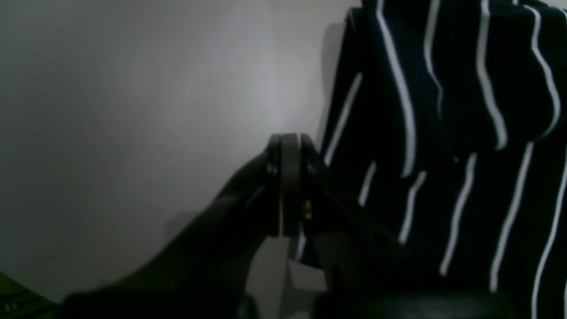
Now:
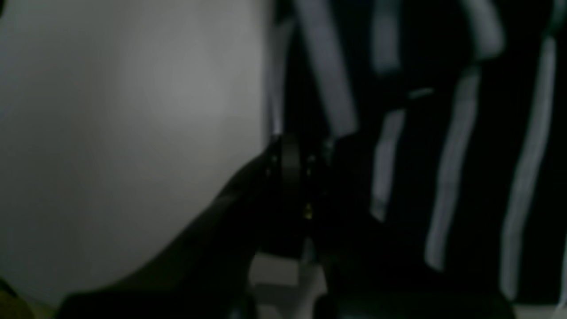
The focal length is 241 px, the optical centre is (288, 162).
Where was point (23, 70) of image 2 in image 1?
[66, 37]
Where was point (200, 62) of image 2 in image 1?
[274, 87]
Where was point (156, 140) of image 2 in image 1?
[209, 139]
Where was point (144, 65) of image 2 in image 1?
[216, 74]
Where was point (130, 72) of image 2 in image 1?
[200, 75]
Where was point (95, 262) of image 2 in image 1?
[87, 246]
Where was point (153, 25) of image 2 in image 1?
[237, 46]
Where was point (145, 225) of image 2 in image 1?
[167, 216]
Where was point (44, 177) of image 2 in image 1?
[51, 145]
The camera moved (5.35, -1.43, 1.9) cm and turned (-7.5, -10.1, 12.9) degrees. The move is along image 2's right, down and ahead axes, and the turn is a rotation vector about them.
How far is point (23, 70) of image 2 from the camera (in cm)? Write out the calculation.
In image 1: (66, 37)
Lens distortion: too large to triangulate
Estimated depth ≈ 20.1 cm
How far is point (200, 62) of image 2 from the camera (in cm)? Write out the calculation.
In image 1: (274, 87)
Lens distortion: small
Corrected for the turn = (274, 87) rotated by (7.5, 10.1, -12.9) degrees = (296, 52)
Parallax in x = 296 - 200 = 96 px
Pixels from centre = 296 - 288 = 8 px
Depth = (focal length * move right - pixels from centre * move ahead) / parallax = (241 * 5.35 - 8 * 1.9) / 96 = (1289.35 - 15.2) / 96 = 1274.15 / 96 = 13.3 cm
